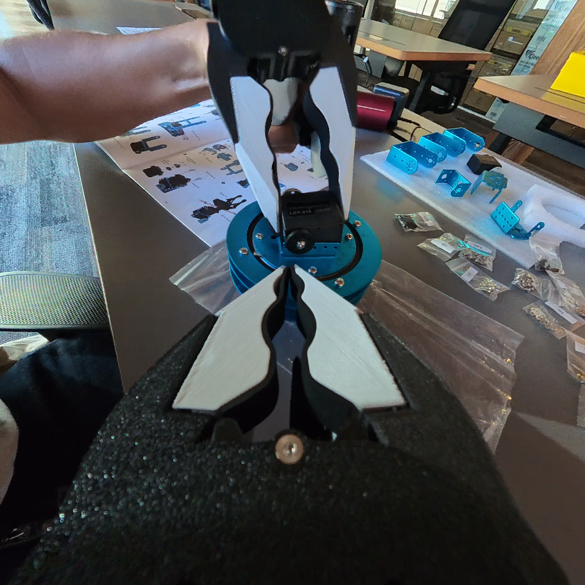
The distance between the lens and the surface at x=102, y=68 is two hundred thirty-six millimetres.
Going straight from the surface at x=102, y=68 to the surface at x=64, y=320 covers three hundred millimetres.
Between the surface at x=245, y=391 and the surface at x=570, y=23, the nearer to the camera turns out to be the surface at x=245, y=391.
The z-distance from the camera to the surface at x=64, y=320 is three hundred thirty-four millimetres.
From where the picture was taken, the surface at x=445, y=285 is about two hundred seventy-nine millimetres away.
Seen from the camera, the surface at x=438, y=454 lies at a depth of fifty-four millimetres.
